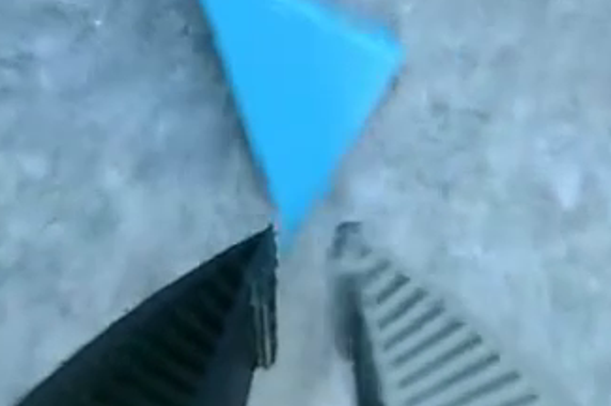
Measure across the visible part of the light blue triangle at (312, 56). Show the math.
Actual size ~ 2.4 cm
Endpoints: (230, 84), (387, 32)
Apparent size = sqrt((387 - 230)**2 + (84 - 32)**2) = 165 px
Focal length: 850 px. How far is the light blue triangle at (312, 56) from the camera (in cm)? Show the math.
Depth = focal length * actual size / apparent size = 850 * 2.4 / 165 = 12.4 cm
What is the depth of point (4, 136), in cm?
13.2
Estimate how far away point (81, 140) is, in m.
0.13
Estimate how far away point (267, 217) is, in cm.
13.5
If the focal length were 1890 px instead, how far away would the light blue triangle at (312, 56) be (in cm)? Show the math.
Depth = focal length * actual size / apparent size = 1890 * 2.4 / 165 = 27.5 cm
